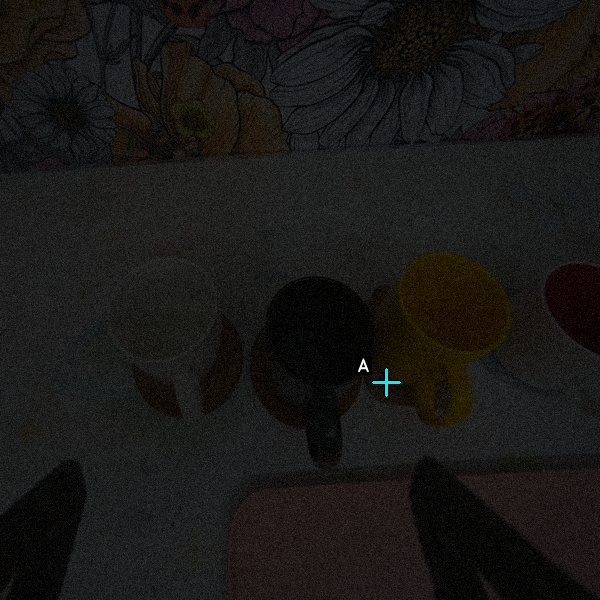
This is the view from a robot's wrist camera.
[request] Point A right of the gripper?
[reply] yes
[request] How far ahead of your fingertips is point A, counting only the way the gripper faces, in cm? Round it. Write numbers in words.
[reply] nineteen centimetres
